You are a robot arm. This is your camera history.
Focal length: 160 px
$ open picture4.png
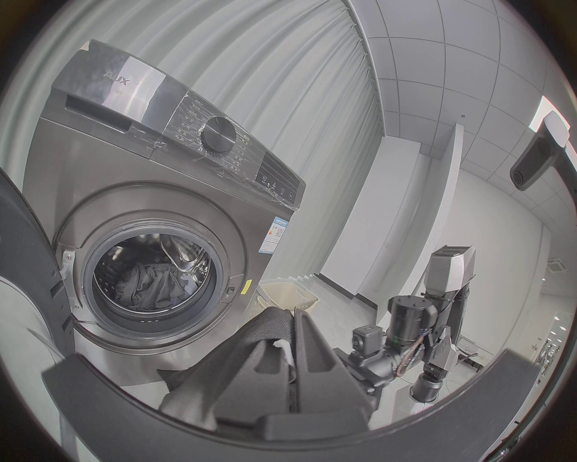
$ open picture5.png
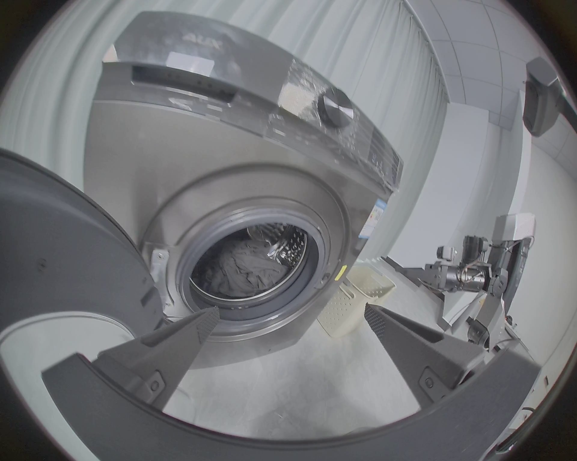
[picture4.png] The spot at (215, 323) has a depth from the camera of 0.41 meters.
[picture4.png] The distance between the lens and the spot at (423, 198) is 1.97 meters.
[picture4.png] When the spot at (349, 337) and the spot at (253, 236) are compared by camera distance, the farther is the spot at (349, 337).
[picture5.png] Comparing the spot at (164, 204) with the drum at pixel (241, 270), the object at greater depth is the drum at pixel (241, 270).
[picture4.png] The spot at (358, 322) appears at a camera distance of 1.54 meters.
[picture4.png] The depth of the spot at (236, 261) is 0.39 meters.
